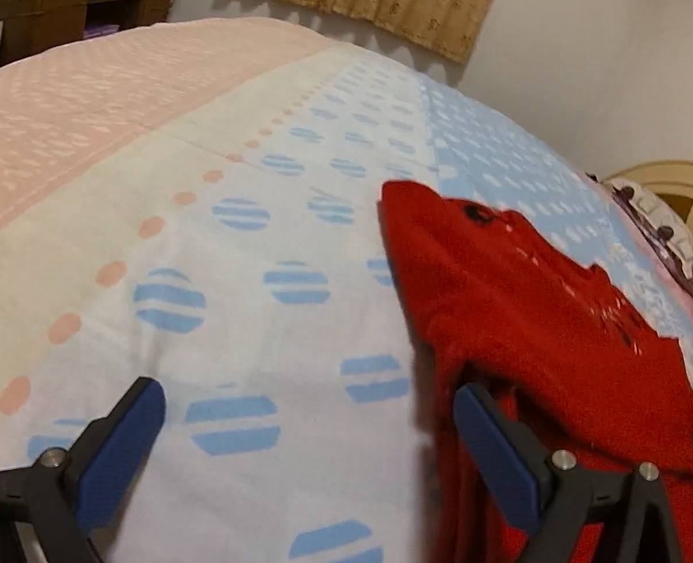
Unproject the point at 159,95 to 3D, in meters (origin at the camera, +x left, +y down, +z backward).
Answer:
(0.136, -0.142, -0.212)

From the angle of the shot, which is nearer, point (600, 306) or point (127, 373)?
point (127, 373)

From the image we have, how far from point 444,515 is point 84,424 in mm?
117

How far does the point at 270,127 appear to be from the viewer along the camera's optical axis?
242 mm

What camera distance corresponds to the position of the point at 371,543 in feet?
0.28

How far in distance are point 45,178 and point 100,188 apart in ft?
0.11

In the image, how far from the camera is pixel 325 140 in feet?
0.85

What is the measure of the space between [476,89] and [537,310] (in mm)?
1773

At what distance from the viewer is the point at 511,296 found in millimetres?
177

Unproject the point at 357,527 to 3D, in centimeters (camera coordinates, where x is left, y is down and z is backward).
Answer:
(-0.5, 7.4, -8.8)

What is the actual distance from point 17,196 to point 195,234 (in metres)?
0.09

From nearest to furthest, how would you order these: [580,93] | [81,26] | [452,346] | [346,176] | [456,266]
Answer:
[452,346] < [456,266] < [346,176] < [81,26] < [580,93]

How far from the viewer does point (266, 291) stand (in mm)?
137

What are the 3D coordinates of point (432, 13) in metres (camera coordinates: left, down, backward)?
(-0.446, -1.254, -1.283)

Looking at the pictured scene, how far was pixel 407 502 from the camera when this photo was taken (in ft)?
0.33

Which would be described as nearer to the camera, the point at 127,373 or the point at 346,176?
the point at 127,373

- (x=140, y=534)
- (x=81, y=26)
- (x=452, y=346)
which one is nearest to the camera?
(x=140, y=534)

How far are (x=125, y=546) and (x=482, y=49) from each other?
6.432ft

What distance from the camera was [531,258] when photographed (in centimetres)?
23.1

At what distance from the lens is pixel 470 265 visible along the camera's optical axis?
17.9 cm

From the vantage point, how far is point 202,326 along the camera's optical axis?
114 millimetres

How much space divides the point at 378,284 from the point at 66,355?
0.13 meters
